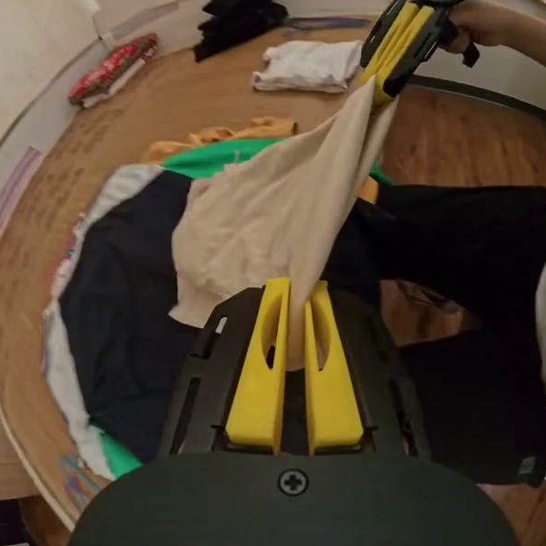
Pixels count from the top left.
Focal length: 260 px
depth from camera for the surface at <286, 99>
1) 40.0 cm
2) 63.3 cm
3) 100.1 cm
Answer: 2
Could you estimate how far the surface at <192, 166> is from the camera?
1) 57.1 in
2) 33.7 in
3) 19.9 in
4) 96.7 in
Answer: 3
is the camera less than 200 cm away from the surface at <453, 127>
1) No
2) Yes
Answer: 2
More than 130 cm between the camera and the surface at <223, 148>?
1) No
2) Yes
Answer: 1
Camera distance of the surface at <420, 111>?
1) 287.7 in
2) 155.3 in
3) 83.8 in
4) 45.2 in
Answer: 4
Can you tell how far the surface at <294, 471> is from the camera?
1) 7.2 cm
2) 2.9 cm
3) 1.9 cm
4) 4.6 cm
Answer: 4
